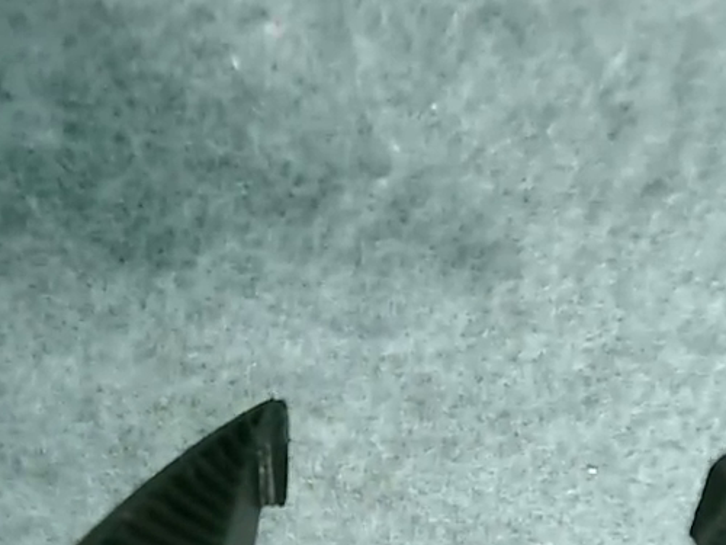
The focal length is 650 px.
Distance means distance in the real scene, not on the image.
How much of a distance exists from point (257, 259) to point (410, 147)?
0.141ft

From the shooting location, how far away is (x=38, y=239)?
0.490 feet

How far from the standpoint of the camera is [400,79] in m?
0.14

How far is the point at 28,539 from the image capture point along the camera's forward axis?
17.0cm

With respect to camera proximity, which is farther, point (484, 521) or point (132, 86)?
point (484, 521)

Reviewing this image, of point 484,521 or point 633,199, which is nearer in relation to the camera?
point 633,199

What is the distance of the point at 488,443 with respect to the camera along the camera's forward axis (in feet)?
0.55

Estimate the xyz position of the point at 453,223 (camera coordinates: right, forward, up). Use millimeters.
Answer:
(21, 151, 11)

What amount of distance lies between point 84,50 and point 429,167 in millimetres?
78

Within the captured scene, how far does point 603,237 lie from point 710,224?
0.02 metres

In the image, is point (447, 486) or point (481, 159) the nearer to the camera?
point (481, 159)

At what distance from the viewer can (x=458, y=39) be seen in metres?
0.14

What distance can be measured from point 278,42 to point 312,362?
73mm

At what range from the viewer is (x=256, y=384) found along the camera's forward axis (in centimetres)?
16.0

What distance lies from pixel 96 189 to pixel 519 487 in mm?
127

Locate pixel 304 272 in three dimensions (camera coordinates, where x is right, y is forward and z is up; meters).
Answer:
(-0.014, 0.153, 0.000)

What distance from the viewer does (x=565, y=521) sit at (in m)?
0.17

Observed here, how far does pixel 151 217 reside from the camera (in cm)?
14.9

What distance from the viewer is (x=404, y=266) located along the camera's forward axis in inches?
6.05

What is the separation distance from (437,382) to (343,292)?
0.03 metres

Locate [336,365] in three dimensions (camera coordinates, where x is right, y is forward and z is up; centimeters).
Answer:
(-0.7, 15.9, -2.3)
